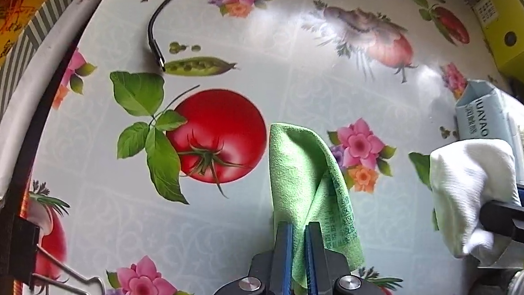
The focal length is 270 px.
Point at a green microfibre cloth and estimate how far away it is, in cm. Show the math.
Location: (308, 186)
Opposite edges: (273, 215), (349, 197)
Span in pixels = √((349 - 273)² + (215 - 197)²) = 78 px
True span ≈ 3.9 cm
Distance = focal length · true span / span in pixels = 270 · 3.9 / 78 = 13.5 cm
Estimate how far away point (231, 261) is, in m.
0.158
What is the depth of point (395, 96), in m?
0.225
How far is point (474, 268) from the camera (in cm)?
20.4
